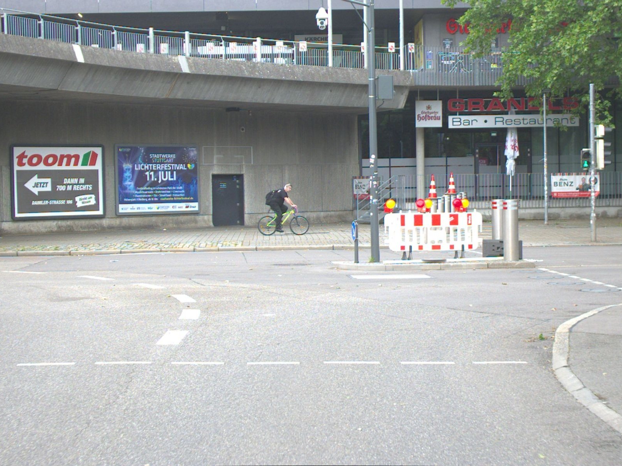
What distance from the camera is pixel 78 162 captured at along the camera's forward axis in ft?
164

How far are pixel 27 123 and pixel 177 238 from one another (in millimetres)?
8579

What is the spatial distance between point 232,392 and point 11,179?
39468 mm

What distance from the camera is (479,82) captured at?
177 ft

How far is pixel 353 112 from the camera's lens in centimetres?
5570

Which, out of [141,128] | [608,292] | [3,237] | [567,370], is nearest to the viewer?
[567,370]

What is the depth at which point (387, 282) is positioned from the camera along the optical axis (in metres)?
24.6

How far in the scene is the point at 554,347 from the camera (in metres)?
13.9

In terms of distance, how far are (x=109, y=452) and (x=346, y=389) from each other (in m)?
3.11

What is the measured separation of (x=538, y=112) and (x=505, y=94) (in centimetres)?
847

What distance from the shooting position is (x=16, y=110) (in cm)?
4868

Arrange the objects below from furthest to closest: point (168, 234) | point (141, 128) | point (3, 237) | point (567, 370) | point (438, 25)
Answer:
1. point (438, 25)
2. point (141, 128)
3. point (168, 234)
4. point (3, 237)
5. point (567, 370)

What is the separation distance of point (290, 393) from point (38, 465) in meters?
3.24

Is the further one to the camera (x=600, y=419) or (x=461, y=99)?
(x=461, y=99)

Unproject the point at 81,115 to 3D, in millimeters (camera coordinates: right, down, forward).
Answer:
(-8652, -4402, 50195)

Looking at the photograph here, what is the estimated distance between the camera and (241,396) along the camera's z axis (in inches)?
413

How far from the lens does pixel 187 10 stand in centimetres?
6356

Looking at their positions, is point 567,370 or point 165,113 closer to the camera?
point 567,370

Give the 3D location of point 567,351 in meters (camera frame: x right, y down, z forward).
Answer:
(2.49, 1.14, 12.90)

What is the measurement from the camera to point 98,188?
166 feet

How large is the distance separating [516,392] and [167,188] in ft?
139

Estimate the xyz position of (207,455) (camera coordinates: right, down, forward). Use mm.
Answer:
(-629, 1340, 8083)

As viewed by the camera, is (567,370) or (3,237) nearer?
(567,370)
